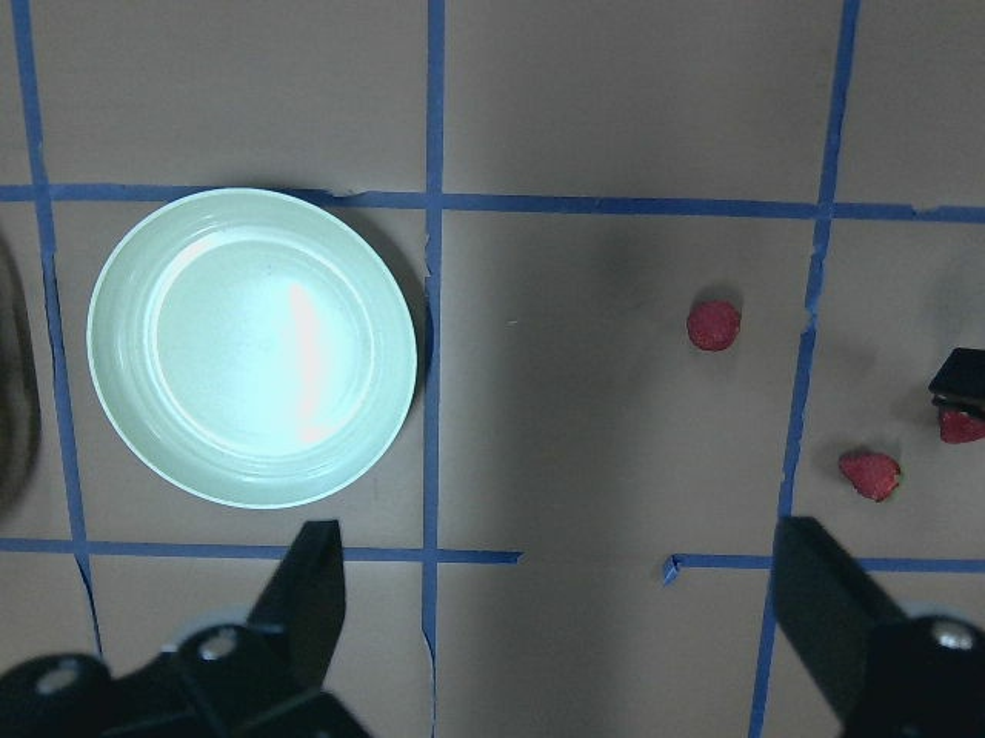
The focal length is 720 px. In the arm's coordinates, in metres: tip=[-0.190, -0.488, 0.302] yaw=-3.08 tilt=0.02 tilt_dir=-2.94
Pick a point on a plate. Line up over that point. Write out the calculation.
Plate: at (254, 345)
Where the gripper would land: (522, 331)
Error right in the image: about -0.167 m
Error up in the image: about -0.004 m
Image right, in the arm's axes = (cos(yaw), sin(yaw)) = (cos(-3.08), sin(-3.08)) = (-0.998, -0.062)
Image up, in the arm's axes = (-sin(yaw), cos(yaw)) = (0.062, -0.998)
Move = error right * image right + error up * image up = -0.167 * (-0.998, -0.062) + (-0.004) * (0.062, -0.998) = (0.166, 0.014) m
Goal = tip + move = (-0.190, -0.488) + (0.166, 0.014) = (-0.024, -0.474) m
Length of the move = sqrt(0.166^2 + 0.014^2) = 0.167 m
Already lined up (within 0.02 m)? 0.167 >= 0.02, so no
